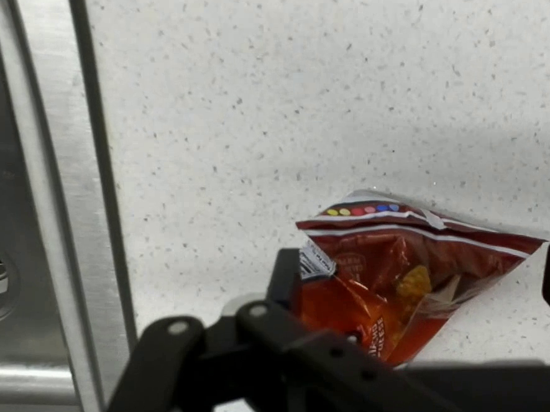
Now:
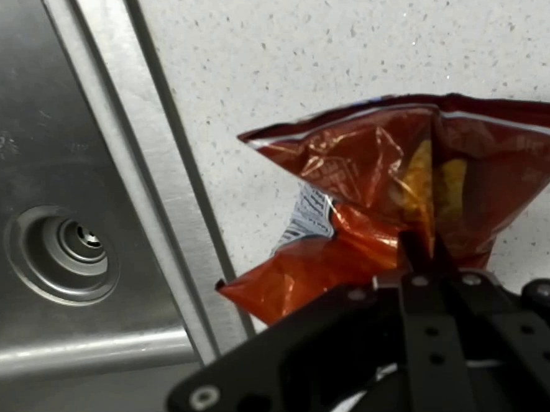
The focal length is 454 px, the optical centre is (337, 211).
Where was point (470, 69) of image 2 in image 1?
hidden
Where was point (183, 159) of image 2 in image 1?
[109, 247]
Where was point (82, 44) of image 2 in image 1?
[31, 126]
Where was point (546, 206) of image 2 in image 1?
[431, 349]
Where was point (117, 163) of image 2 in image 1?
[40, 235]
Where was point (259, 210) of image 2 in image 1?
[174, 304]
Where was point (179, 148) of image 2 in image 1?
[108, 237]
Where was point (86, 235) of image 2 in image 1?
out of view
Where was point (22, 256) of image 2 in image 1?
out of view
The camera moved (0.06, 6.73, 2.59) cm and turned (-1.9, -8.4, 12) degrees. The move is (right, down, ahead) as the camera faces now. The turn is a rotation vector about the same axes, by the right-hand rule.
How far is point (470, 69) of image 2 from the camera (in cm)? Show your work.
Same point in image 1: hidden, so can't triangulate
Depth ≈ 24.1 cm
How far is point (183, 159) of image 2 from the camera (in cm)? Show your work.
Same point in image 1: (109, 247)
Lens distortion: small
Without the rotation = (109, 247) rotated by (1.9, 8.4, -12) degrees = (197, 267)
Shift in y = 267 - 159 = 108 px
Pixels from centre = 267 - 211 = 56 px
Depth = (focal length * move down - pixels from centre * move ahead) / shift = (454 * 6.73 - 56 * 2.59) / 108 = (3055.42 - 145.04) / 108 = 2910.38 / 108 = 26.9 cm
